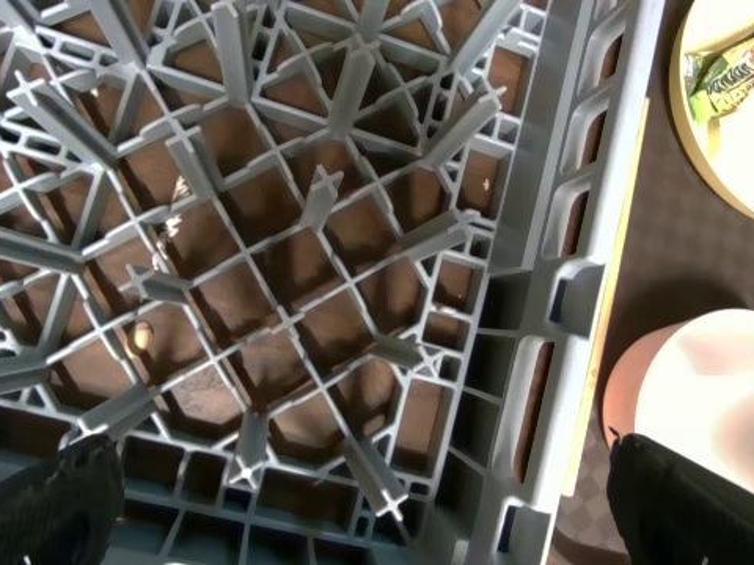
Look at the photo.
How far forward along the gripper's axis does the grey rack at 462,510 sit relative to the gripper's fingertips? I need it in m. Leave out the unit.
0.100
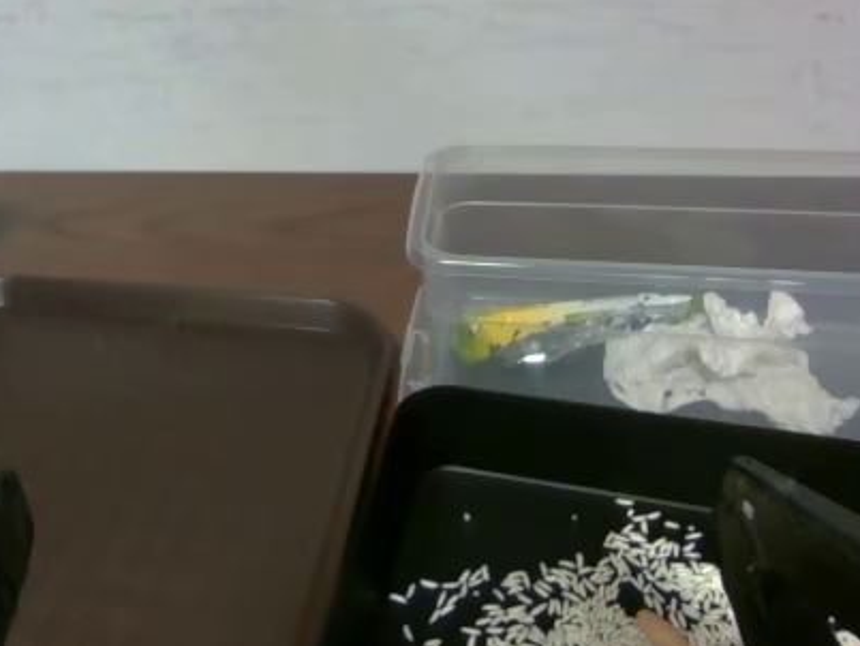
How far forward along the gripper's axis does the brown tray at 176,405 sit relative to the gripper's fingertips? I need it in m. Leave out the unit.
0.229
